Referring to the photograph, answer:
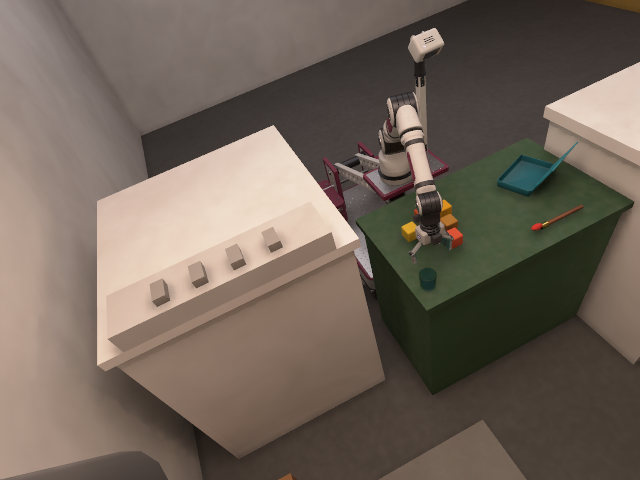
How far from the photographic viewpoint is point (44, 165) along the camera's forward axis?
6.011 ft

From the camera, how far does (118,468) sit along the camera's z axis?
60.9 centimetres

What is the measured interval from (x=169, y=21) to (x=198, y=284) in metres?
3.879

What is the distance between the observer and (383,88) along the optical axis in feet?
13.426

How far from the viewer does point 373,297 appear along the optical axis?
7.809ft

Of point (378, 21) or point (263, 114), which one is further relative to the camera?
point (378, 21)

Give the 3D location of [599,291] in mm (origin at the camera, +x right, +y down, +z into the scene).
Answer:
(1288, 237, 1831)

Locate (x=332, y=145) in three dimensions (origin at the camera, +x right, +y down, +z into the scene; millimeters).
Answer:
(113, -855, 3596)

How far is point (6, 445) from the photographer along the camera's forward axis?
3.103ft

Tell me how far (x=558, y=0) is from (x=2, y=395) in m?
5.934

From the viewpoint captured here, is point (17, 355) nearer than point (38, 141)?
Yes

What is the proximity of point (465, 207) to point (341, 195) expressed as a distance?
1031 millimetres

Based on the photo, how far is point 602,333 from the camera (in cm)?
193.8

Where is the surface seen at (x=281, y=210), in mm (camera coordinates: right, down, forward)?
(-139, -107, 1437)

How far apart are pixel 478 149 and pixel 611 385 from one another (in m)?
1.896

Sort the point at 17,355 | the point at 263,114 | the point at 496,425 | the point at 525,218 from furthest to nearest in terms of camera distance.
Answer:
1. the point at 263,114
2. the point at 496,425
3. the point at 525,218
4. the point at 17,355

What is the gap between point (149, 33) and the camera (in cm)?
401.5

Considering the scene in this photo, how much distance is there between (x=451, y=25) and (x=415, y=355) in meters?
4.373

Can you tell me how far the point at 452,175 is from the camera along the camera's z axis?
177.6 cm

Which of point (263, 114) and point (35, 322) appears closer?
point (35, 322)

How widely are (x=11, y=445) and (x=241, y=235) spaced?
0.776m

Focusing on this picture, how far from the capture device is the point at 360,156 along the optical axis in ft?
8.058

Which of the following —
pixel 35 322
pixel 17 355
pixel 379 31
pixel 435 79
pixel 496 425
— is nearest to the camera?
pixel 17 355
